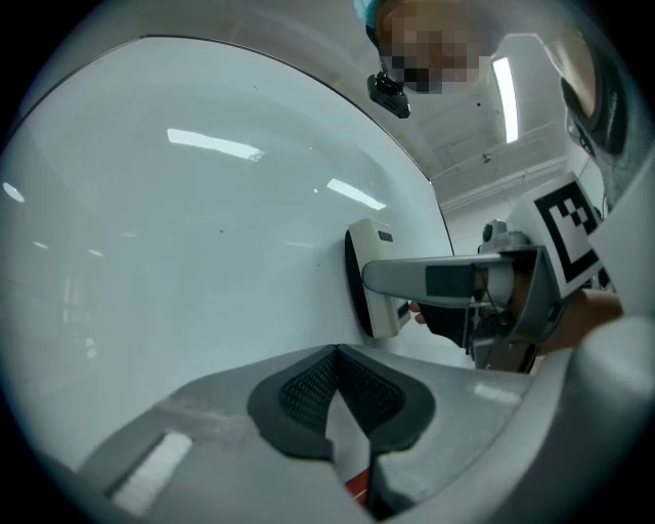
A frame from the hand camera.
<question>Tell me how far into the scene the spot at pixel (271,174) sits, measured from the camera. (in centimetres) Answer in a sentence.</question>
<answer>Along the camera's viewing axis, the spot at pixel (271,174) is 14.0 centimetres out.</answer>
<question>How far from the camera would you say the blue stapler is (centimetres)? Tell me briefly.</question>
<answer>I can't spot any blue stapler.</answer>
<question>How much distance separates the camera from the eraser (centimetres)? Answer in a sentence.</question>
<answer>As far as I can tell, the eraser is 15.2 centimetres from the camera.</answer>
